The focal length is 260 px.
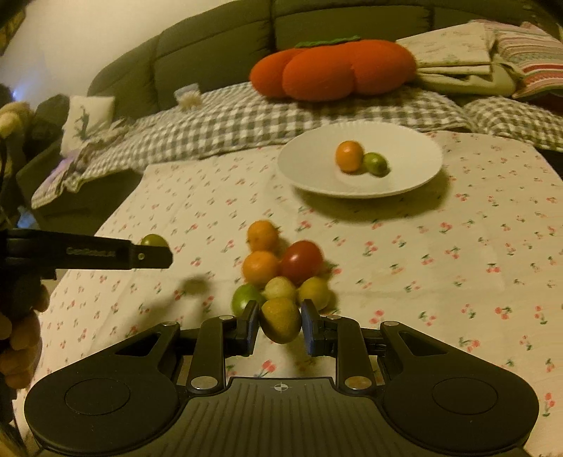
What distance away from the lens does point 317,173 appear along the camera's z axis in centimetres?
32.8

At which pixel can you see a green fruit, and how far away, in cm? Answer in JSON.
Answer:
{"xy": [375, 163], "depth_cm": 30.2}

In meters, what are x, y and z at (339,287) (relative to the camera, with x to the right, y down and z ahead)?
(0.048, 0.037, 0.214)

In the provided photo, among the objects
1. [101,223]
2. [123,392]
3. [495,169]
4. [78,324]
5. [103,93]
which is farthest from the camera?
[103,93]

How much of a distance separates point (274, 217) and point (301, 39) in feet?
2.687

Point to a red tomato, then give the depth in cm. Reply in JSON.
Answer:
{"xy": [302, 262], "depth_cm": 21.0}

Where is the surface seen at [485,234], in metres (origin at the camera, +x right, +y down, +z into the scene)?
(0.205, -0.009, 0.208)

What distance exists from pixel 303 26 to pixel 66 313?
1.046m

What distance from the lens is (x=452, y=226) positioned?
22.7cm

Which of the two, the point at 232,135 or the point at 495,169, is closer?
the point at 495,169

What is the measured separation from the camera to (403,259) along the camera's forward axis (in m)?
0.215

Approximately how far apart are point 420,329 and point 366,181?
0.664 ft

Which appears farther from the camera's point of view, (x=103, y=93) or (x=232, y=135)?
(x=103, y=93)

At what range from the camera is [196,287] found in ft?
0.824

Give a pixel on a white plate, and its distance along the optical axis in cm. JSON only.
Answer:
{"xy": [317, 176], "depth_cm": 32.2}

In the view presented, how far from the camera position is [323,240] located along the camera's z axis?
0.259 metres

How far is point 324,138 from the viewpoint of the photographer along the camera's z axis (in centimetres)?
36.7

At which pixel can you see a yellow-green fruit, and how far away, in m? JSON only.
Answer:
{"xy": [280, 319], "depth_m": 0.123}

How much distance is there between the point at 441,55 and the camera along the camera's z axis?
41.9 centimetres

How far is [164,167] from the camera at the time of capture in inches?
19.66

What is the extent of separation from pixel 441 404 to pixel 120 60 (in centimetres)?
159.9
